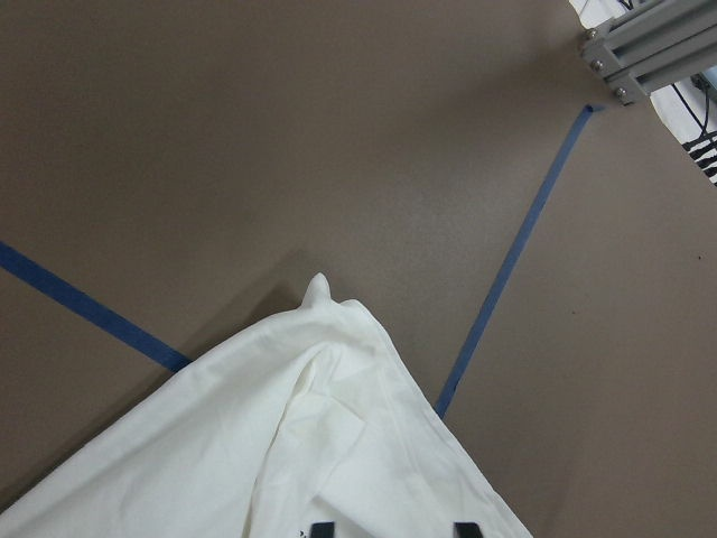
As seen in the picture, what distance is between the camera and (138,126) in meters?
0.277

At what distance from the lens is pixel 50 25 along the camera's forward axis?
262 mm

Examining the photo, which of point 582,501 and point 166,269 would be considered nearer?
point 166,269

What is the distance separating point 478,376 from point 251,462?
0.559 ft

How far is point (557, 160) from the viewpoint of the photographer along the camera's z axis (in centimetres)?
41.3

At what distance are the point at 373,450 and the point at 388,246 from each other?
126mm

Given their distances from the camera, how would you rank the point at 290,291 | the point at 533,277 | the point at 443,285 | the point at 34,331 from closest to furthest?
the point at 34,331 → the point at 290,291 → the point at 443,285 → the point at 533,277

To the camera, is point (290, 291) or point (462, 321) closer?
point (290, 291)

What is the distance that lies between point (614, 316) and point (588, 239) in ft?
0.219

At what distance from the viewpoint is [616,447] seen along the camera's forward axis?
16.19 inches

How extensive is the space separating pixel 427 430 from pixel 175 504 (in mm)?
156

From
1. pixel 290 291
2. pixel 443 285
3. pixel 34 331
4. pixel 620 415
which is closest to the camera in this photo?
pixel 34 331

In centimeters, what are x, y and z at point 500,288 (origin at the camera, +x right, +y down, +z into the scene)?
(10.1, 1.2, 37.4)

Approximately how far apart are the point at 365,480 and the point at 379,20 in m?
0.294

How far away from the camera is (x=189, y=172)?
0.940ft

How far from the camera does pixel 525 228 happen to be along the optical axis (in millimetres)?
391

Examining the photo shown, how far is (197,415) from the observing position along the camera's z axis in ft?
0.867

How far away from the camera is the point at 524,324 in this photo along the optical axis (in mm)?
381

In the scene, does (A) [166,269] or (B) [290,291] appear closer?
(A) [166,269]

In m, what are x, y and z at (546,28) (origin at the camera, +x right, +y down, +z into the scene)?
(0.151, -0.197, 0.421)

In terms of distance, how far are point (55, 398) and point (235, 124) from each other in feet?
0.562

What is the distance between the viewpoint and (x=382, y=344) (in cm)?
31.1

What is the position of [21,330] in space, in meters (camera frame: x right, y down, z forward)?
(-0.160, 0.027, 0.246)
